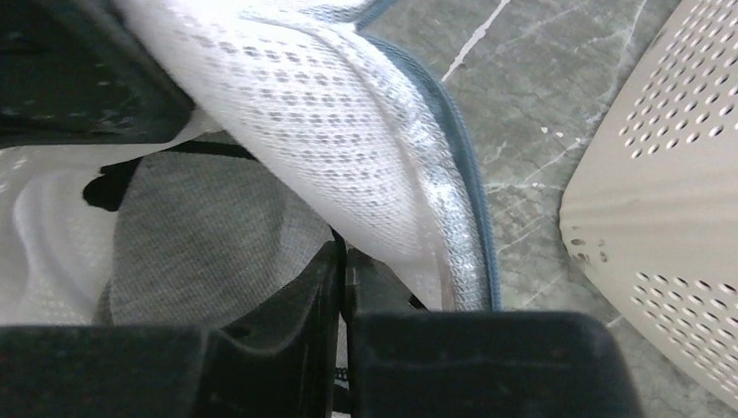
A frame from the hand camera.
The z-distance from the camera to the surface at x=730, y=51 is 7.6 inches.
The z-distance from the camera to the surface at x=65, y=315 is 7.4 inches.
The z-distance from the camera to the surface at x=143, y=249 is 7.5 inches.
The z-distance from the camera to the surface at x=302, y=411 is 2.3 inches.
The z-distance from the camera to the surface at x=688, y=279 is 7.2 inches.
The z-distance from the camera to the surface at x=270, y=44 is 3.1 inches.
